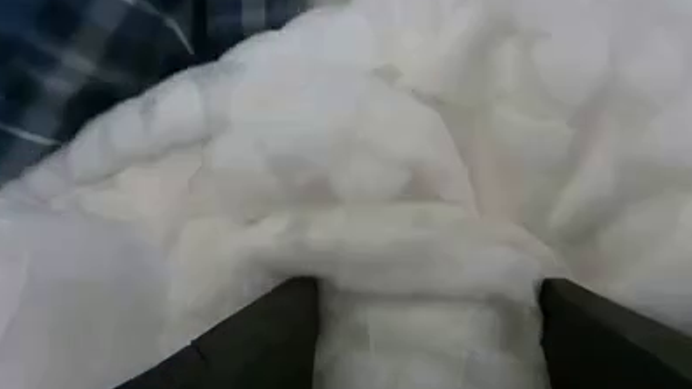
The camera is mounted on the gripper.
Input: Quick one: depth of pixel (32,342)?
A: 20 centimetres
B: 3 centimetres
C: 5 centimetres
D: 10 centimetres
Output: D
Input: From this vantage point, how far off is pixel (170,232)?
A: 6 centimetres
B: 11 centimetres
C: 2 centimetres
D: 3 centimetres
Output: B
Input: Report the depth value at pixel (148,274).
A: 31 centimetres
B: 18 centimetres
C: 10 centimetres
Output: C
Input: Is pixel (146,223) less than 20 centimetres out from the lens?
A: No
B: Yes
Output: B
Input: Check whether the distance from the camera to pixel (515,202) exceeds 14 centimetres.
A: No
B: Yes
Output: A
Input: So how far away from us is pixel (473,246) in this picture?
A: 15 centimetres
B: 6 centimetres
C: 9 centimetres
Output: C
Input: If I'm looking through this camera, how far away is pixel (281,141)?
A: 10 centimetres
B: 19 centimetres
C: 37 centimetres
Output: A
